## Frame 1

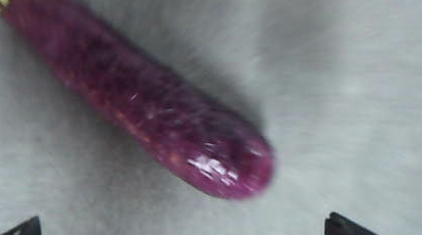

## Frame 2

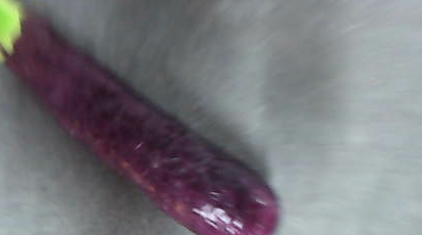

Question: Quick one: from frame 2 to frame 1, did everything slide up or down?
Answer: up

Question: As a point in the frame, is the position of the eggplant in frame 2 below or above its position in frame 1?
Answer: below

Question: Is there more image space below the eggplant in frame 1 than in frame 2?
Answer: yes

